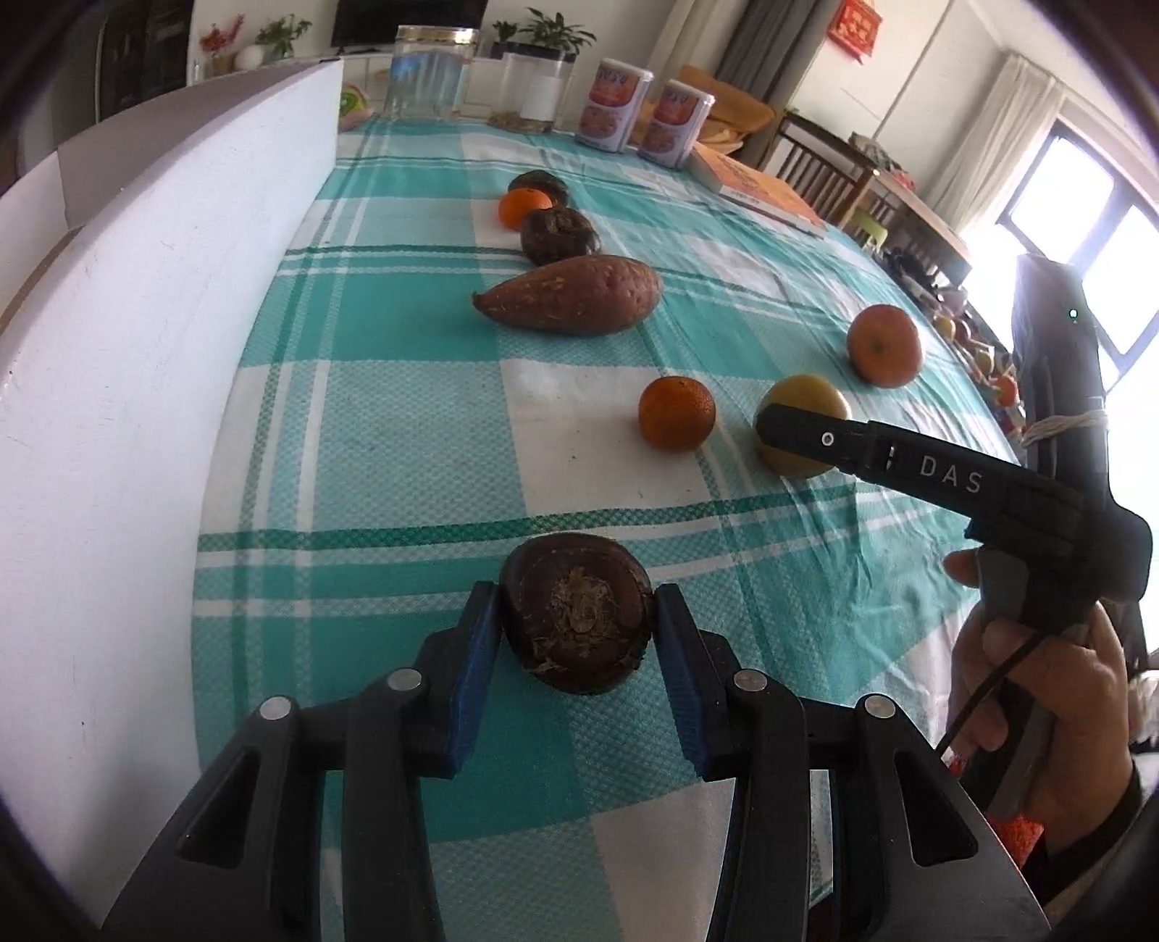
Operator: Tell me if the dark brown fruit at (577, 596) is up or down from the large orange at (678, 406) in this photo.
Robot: Down
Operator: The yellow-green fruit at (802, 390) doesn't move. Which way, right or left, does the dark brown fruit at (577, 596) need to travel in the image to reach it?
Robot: Right
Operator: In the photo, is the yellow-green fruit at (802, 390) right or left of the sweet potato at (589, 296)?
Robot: Right
